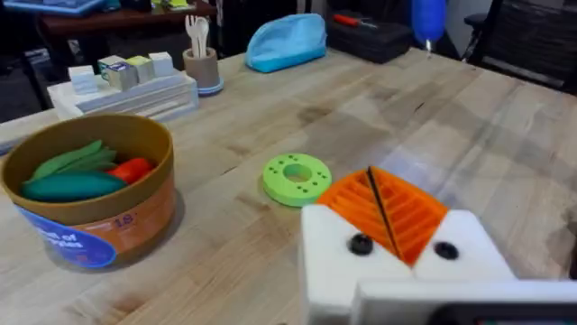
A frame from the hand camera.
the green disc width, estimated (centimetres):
8.6
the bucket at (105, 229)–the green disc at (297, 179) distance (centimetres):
23.2
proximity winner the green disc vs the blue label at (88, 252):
blue label
